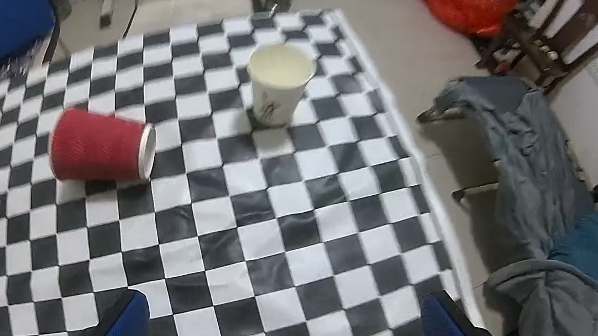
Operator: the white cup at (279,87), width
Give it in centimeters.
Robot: Approximately 7.1 centimeters
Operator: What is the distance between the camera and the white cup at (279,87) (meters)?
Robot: Approximately 0.344 meters
